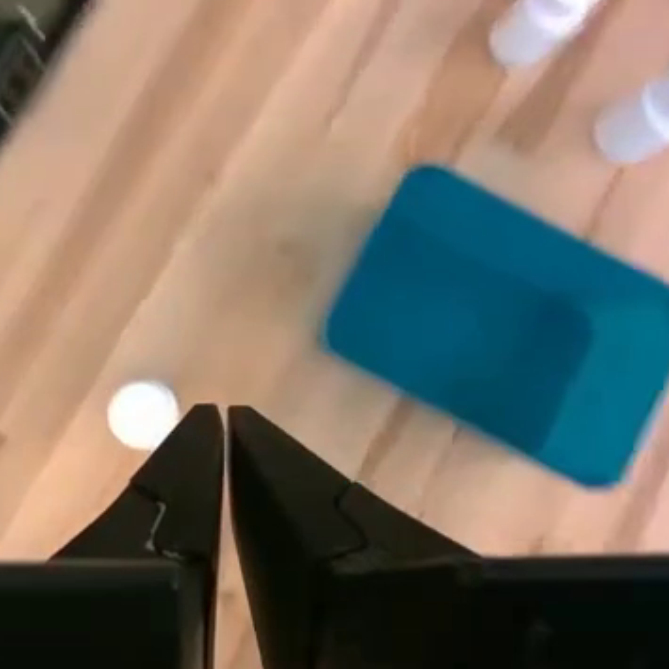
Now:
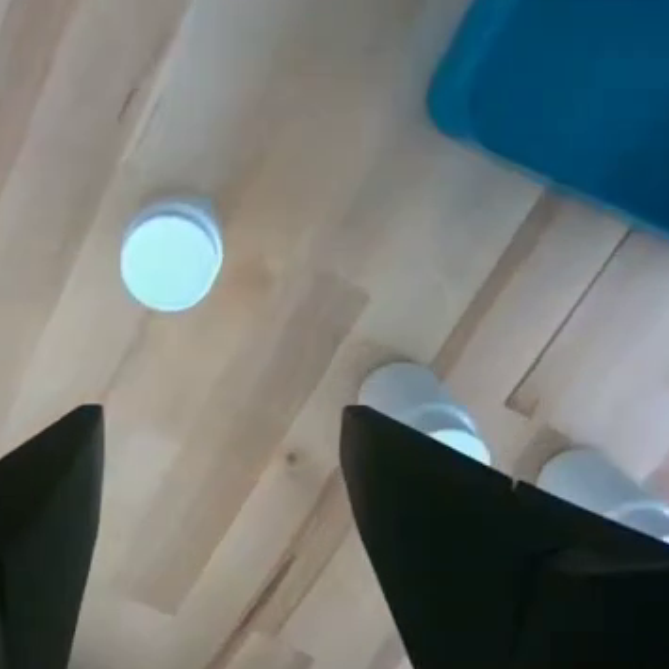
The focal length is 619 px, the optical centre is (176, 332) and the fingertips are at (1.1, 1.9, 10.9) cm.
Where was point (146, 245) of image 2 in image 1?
[129, 400]
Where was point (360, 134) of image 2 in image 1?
[275, 352]
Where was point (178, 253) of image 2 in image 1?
[150, 408]
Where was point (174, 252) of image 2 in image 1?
[147, 406]
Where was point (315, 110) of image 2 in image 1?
[246, 334]
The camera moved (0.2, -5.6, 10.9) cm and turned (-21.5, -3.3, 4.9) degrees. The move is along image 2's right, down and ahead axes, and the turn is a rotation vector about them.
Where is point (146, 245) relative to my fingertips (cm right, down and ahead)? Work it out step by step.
Same point in image 1: (129, 400)
Lens distortion: small
Without the rotation = (129, 400) rotated by (21.5, 3.3, -4.9) degrees = (160, 166)
Disparity in y = 166 - 245 = -79 px
Pixels from centre = 166 - 332 = -166 px
Depth = (focal length * move down - pixels from centre * move ahead) / disparity = (619 * (-5.6) - (-166) * 10.9) / (-79) = (-3466.4 - (-1809.4)) / (-79) = -1657 / (-79) = 21.0 cm
Right of the camera = (x - centre x) * depth / focal length = (146 - 176) * 21.0 / 619 = -1.0 cm
Down from the camera = (y - centre y) * depth / focal length = (245 - 332) * 21.0 / 619 = -3.0 cm
Offset = (right, down, depth) - fingertips = (-1.0, -3.0, 21.0) - (1.1, 1.9, 10.9) = (-2.1, -4.9, 10.1) cm
Between the fingers? no
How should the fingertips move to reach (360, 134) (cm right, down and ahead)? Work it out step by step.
Same point in image 1: (275, 352)
Lens distortion: small
Without the rotation = (275, 352) rotated by (21.5, 3.3, -4.9) degrees = (311, 99)
Disparity in x = 311 - 360 = -49 px
Pixels from centre = 311 - 176 = 135 px
Depth = (focal length * move right - pixels from centre * move ahead) / disparity = (619 * 0.2 - 135 * 10.9) / (-49) = (123.8 - 1471.5) / (-49) = -1347.7 / (-49) = 27.5 cm
Right of the camera = (x - centre x) * depth / focal length = (360 - 176) * 27.5 / 619 = 8.2 cm
Down from the camera = (y - centre y) * depth / focal length = (134 - 332) * 27.5 / 619 = -8.8 cm
Offset = (right, down, depth) - fingertips = (8.2, -8.8, 27.5) - (1.1, 1.9, 10.9) = (7.1, -10.7, 16.6) cm
Between the fingers? no
